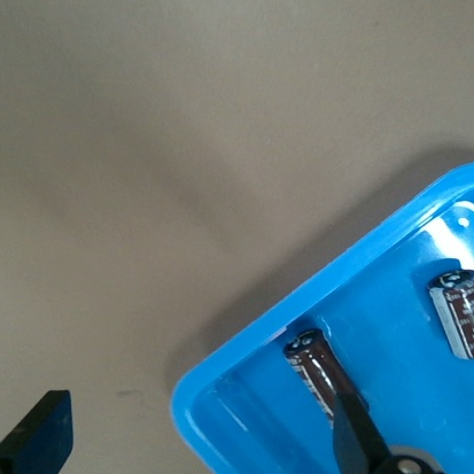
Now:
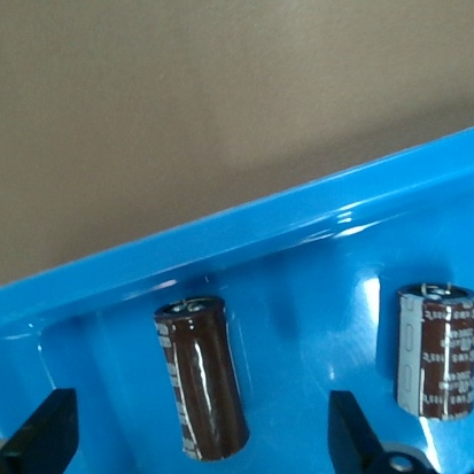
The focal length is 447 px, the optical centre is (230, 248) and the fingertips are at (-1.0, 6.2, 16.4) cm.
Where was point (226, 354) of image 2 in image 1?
[336, 361]
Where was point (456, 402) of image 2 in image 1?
out of view
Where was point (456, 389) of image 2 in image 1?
out of view
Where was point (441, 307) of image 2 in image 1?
[456, 290]
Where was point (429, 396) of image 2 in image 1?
[470, 345]
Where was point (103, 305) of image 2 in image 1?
[249, 358]
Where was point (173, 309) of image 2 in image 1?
[293, 346]
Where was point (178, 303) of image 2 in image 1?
[294, 341]
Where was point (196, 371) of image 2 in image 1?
[322, 379]
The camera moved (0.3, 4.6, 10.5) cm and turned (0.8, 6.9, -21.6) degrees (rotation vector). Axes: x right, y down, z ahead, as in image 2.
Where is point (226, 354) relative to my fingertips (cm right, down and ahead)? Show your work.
Match in image 1: (336, 361)
Lens distortion: small
With the camera's turn undone = (336, 361) rotated by (-0.8, -6.9, 21.6) degrees = (233, 387)
Shift in y = 387 - 354 = 33 px
Pixels from centre = 387 - 248 = 139 px
Depth = (focal length · move down - pixels from centre · move ahead) / shift = (447 · 4.6 - 139 · 10.5) / 33 = (2056.2 - 1459.5) / 33 = 596.7 / 33 = 18.1 cm
Right of the camera = (x - centre x) · depth / focal length = (226 - 230) · 18.1 / 447 = -0.2 cm
Down from the camera = (y - centre y) · depth / focal length = (354 - 248) · 18.1 / 447 = 4.3 cm
From the fingertips = (right, down, depth) - fingertips = (-0.2, 4.3, 18.1) - (-1.0, 6.2, 16.4) = (0.8, -1.9, 1.7) cm
Between the fingers? no
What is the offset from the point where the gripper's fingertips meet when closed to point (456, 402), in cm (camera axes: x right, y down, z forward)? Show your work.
Match in image 1: out of view, so can't triangulate
Depth ≈ 16.4 cm
Right of the camera = (x - centre x) · depth / focal length = (456 - 230) · 16.4 / 447 = 8.3 cm
Down from the camera = (y - centre y) · depth / focal length = (402 - 248) · 16.4 / 447 = 5.7 cm
From the fingertips = (right, down, depth) - fingertips = (8.3, 5.7, 16.4) - (-1.0, 6.2, 16.4) = (9.3, -0.5, 0.0) cm
Between the fingers? no
